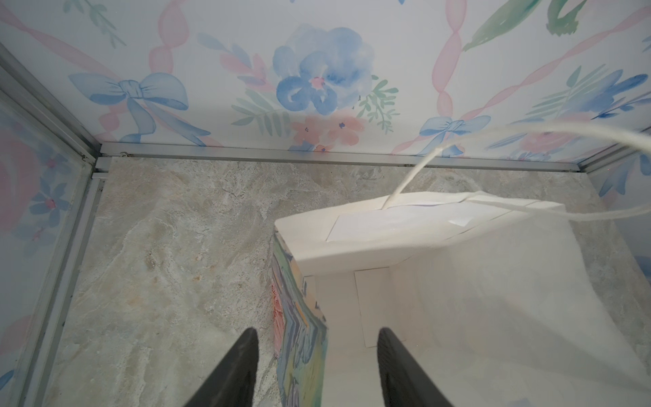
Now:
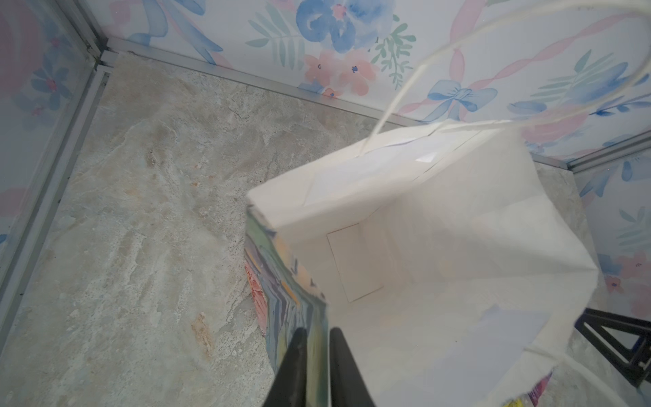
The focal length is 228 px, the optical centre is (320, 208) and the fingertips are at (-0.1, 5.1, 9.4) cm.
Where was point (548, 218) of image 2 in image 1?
[598, 318]
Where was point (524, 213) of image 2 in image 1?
[569, 306]
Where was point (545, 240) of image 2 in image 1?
[595, 343]
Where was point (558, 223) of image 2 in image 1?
[609, 326]
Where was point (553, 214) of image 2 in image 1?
[603, 315]
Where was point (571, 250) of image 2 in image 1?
[624, 361]
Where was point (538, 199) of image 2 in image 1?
[585, 292]
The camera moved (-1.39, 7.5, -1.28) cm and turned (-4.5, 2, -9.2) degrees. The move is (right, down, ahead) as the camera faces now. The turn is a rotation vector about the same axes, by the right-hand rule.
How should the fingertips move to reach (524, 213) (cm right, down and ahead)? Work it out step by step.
Same point in image 1: (569, 306)
Lens distortion: small
Corrected for the turn = (569, 306) rotated by (4.5, -2, 9.2) degrees = (528, 317)
Disparity in y = 317 − 213 = 104 px
Pixels from centre = 317 − 208 = 109 px
Depth = (focal length × move down − pixels from centre × move ahead) ÷ disparity = (228 × 7.5 − 109 × (-1.28)) ÷ 104 = (1710 − (-139.52)) ÷ 104 = 1849.52 ÷ 104 = 17.8 cm
Right of the camera = (x − centre x) × depth ÷ focal length = (524 − 320) × 17.8 ÷ 228 = 15.9 cm
Down from the camera = (y − centre y) × depth ÷ focal length = (213 − 208) × 17.8 ÷ 228 = 0.4 cm
Offset = (right, down, depth) − fingertips = (15.9, 0.4, 17.8) − (-0.1, 5.1, 9.4) = (16.0, -4.7, 8.4) cm
Would closing now pinch that exact spot? no
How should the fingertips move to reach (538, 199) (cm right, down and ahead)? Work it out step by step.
Same point in image 1: (585, 292)
Lens distortion: small
Corrected for the turn = (585, 292) rotated by (4.5, -2, 9.2) degrees = (545, 307)
Disparity in y = 307 − 199 = 108 px
Pixels from centre = 307 − 208 = 99 px
Depth = (focal length × move down − pixels from centre × move ahead) ÷ disparity = (228 × 7.5 − 99 × (-1.28)) ÷ 108 = (1710 − (-126.72)) ÷ 108 = 1836.72 ÷ 108 = 17.0 cm
Right of the camera = (x − centre x) × depth ÷ focal length = (538 − 320) × 17.0 ÷ 228 = 16.3 cm
Down from the camera = (y − centre y) × depth ÷ focal length = (199 − 208) × 17.0 ÷ 228 = -0.7 cm
Offset = (right, down, depth) − fingertips = (16.3, -0.7, 17.0) − (-0.1, 5.1, 9.4) = (16.4, -5.8, 7.6) cm
Would closing now pinch that exact spot? no
